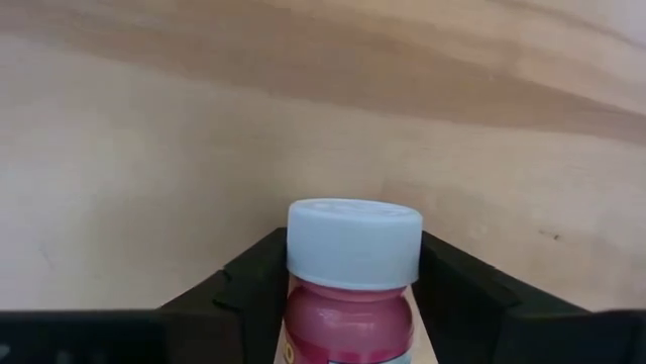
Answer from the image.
Q: At what distance from the camera does the purple-labelled medicine bottle @ [352, 304] appear?
A: 8.1 cm
